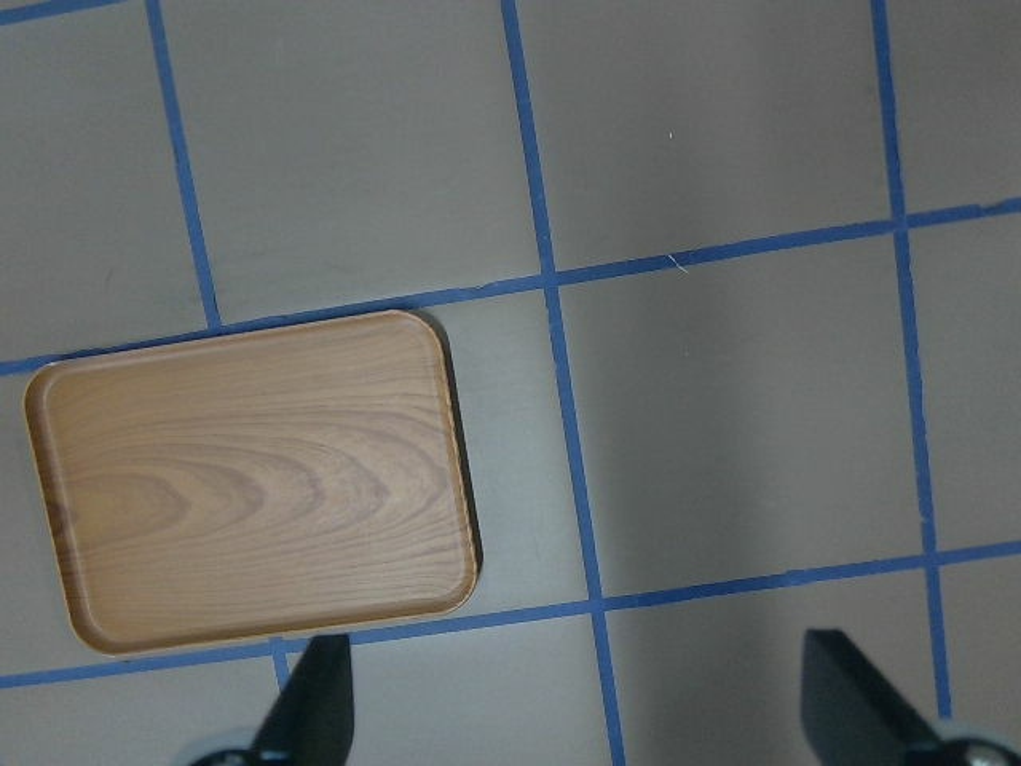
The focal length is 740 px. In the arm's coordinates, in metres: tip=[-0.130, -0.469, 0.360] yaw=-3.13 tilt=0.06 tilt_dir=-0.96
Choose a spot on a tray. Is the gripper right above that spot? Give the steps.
Tray: pixel (260, 482)
Going straight down, the gripper lands at: (553, 431)
Gap right in the picture ≈ -0.215 m
Gap up in the picture ≈ -0.034 m
Picture right, in the arm's axes = (cos(yaw), sin(yaw)) = (cos(-3.13), sin(-3.13)) = (-1.000, -0.012)
Picture up, in the arm's axes = (-sin(yaw), cos(yaw)) = (0.012, -1.000)
Move = gap right × picture right + gap up × picture up = -0.215 × (-1.000, -0.012) + (-0.034) × (0.012, -1.000) = (0.215, 0.037) m
New position = tip + move = (-0.130, -0.469) + (0.215, 0.037) = (0.085, -0.432) m
Length of the move = √(0.215² + 0.037²) = 0.218 m
Lined up (within 0.02 m)? 0.218 ≥ 0.02, so no
